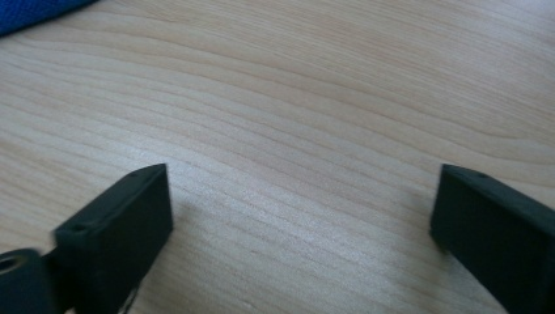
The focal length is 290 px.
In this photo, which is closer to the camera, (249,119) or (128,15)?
(249,119)

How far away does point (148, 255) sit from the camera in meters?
0.072

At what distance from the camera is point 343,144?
0.370 feet

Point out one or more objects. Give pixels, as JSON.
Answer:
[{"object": "cloth", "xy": [33, 12]}]

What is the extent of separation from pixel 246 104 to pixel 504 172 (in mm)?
105

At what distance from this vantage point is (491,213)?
2.50 inches

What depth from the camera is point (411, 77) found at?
12.8 centimetres

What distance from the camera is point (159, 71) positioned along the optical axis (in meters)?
0.130

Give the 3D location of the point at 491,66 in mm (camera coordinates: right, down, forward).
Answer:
(100, -42, 131)

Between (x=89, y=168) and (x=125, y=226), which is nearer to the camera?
(x=125, y=226)

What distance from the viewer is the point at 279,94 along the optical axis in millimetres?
124

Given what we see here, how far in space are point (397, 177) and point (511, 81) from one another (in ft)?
0.249

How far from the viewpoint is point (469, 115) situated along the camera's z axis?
11.9cm

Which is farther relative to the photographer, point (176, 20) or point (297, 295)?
point (176, 20)

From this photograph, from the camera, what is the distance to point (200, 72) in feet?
0.425

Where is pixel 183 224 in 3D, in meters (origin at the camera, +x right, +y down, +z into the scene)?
(-0.032, 0.024, 0.099)

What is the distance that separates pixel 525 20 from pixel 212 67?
160 millimetres

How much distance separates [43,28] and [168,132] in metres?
0.096
